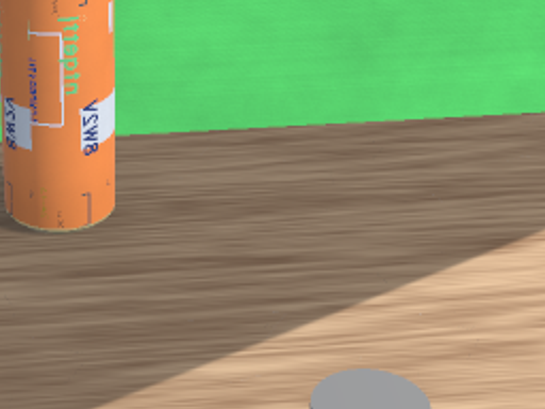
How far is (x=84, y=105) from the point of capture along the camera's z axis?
2.439ft

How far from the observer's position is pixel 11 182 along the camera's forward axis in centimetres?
77.0

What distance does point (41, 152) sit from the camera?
29.57 inches

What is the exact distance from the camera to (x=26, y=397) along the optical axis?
671 mm

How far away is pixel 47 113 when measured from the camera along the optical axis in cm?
74.1

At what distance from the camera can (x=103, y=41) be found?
2.417 feet
